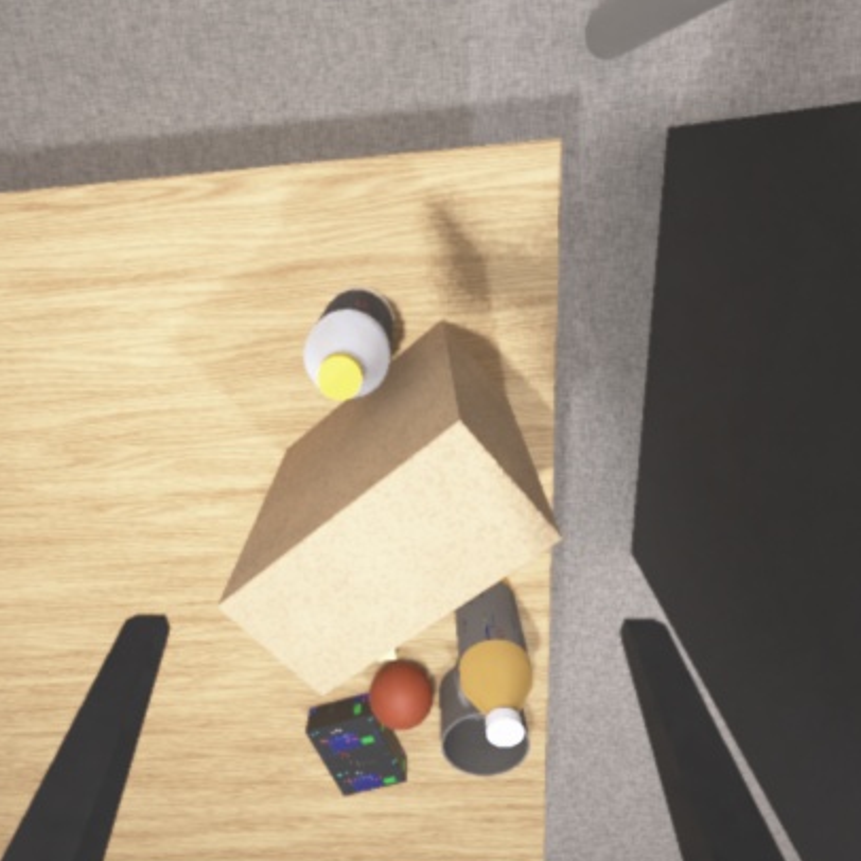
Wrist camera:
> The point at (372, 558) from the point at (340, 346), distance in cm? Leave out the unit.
15.2
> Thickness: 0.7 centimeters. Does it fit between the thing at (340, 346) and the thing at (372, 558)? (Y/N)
Y
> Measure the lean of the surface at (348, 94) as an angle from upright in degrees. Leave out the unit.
90
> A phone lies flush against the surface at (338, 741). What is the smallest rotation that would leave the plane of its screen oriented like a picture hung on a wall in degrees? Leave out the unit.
90
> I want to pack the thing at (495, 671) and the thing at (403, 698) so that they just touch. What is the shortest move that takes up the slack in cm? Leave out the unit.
7.6
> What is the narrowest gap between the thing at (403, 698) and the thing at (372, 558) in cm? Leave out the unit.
18.3
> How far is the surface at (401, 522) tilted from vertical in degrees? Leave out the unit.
90
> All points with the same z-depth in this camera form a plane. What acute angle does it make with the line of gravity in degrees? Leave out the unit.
68
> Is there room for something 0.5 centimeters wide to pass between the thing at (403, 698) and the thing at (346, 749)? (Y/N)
Y
